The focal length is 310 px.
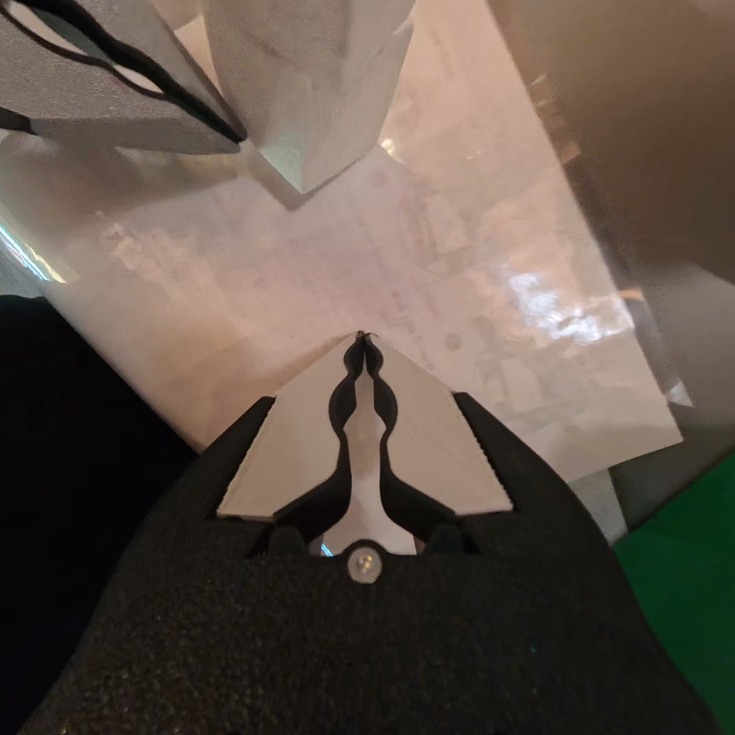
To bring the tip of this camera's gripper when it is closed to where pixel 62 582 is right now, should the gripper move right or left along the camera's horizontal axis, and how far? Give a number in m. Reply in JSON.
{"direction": "left", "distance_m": 0.132}

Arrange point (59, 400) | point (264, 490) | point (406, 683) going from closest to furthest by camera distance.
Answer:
point (406, 683)
point (264, 490)
point (59, 400)

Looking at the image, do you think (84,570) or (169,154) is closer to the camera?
(84,570)

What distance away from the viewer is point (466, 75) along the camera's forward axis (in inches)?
5.86

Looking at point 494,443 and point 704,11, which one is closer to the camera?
point 494,443

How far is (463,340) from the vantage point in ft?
0.549

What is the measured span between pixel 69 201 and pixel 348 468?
0.258 meters

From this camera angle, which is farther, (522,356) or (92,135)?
(522,356)

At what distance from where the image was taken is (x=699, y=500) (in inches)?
5.45

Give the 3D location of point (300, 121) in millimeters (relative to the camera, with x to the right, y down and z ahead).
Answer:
(-23, -85, 107)

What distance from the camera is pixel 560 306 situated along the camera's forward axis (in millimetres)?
153

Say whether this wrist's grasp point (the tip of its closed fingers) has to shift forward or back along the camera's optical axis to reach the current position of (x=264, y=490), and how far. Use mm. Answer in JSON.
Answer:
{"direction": "back", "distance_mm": 85}

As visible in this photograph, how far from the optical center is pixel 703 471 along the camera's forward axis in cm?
14.7

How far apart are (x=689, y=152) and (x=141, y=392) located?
0.318 m

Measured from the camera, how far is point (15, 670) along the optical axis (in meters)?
0.115

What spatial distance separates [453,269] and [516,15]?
112 mm

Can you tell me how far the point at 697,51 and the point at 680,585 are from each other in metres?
0.215

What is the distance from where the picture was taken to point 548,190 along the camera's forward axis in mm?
147

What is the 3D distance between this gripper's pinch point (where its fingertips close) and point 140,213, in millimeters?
163

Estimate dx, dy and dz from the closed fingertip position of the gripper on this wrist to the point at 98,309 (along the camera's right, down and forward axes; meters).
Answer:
(-0.180, -0.025, 0.054)

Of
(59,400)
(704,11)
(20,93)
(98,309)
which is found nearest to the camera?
(20,93)

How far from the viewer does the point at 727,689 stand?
0.298 ft

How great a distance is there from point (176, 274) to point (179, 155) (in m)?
0.066

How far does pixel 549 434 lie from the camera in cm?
16.2

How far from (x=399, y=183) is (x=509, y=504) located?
0.162m

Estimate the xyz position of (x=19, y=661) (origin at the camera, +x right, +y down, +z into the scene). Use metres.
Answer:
(-0.131, 0.111, 0.116)

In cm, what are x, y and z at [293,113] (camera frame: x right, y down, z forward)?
(-2.5, -8.7, 10.5)
